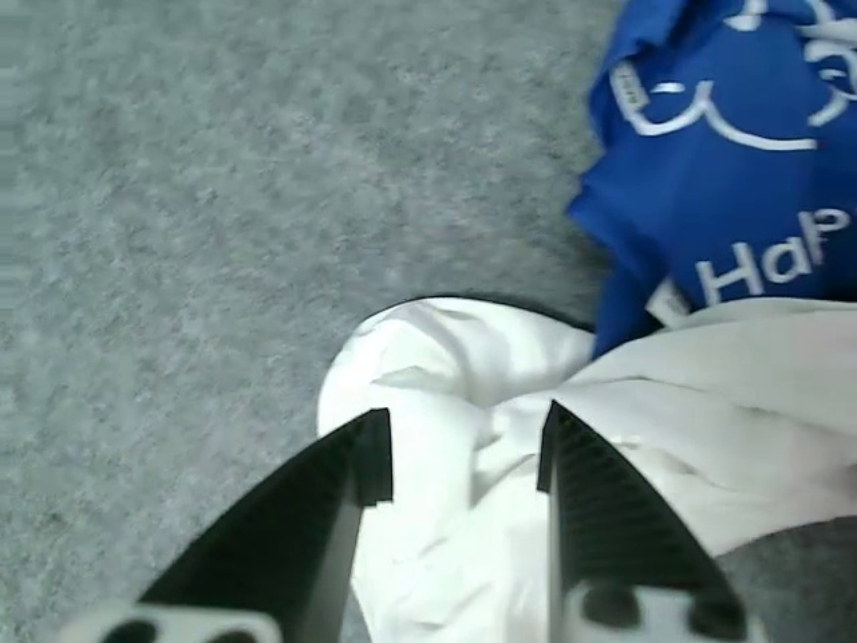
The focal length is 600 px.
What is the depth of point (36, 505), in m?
0.27
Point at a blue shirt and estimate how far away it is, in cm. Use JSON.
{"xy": [721, 186], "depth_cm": 19.0}
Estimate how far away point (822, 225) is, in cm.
19.1
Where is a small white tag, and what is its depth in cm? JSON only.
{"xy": [667, 307], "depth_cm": 20.4}
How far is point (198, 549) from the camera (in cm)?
8.8
